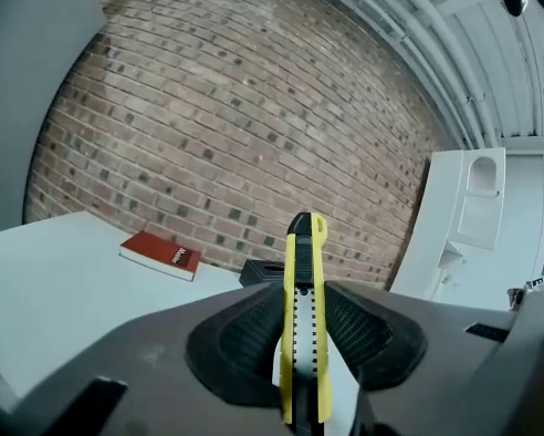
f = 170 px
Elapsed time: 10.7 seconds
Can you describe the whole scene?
A gripper is holding a yellow and black box cutter upright in front of the camera. Behind it are a white table with a red book on it and a brick wall. White pipes run along the ceiling, and there is a white structure on the right.

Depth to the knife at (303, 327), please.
Around 94 mm

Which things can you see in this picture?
I can see a yellow and black box cutter, black gripper fingers, a red book, a small black object, a white table, a brick wall and white pipes.

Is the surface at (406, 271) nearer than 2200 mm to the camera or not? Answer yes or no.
Yes

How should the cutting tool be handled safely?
By its handle, with the blade retracted.

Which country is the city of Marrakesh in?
Morocco

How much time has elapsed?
10.7 seconds

